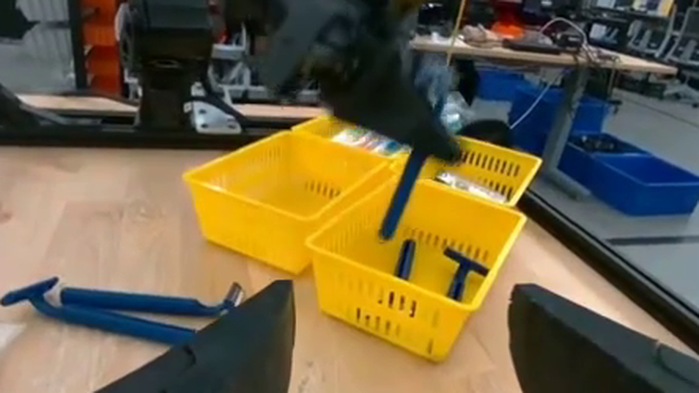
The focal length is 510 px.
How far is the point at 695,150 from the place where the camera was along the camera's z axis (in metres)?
3.932

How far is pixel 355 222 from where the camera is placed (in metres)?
0.370

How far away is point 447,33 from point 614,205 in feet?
4.362

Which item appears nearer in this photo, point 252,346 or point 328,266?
point 252,346

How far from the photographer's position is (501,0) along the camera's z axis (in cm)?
385.9

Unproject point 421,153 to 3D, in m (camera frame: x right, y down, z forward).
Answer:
(0.043, -0.026, 0.306)

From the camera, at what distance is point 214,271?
0.374 metres

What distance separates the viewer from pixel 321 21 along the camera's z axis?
24.7 cm

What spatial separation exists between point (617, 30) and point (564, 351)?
457.1cm

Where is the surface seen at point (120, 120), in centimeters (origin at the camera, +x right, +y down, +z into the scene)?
(-26.2, -8.7, 58.2)

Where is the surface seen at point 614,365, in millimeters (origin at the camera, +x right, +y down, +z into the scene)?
(36, 23, 67)

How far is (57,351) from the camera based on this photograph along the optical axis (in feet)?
0.930

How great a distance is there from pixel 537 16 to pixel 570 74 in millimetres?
1250

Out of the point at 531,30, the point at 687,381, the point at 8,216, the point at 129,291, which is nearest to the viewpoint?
the point at 687,381

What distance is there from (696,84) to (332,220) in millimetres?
5903

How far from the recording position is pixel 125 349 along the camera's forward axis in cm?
29.2

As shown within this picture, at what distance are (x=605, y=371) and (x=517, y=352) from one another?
1.12 inches

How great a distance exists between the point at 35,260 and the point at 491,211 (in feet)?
1.123

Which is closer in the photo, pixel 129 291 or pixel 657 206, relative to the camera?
pixel 129 291

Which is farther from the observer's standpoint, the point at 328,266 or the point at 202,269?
the point at 202,269

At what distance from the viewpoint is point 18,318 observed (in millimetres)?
302

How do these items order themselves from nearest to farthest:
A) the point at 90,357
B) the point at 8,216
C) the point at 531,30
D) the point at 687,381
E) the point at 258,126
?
the point at 687,381
the point at 90,357
the point at 8,216
the point at 258,126
the point at 531,30

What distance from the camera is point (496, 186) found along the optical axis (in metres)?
0.559
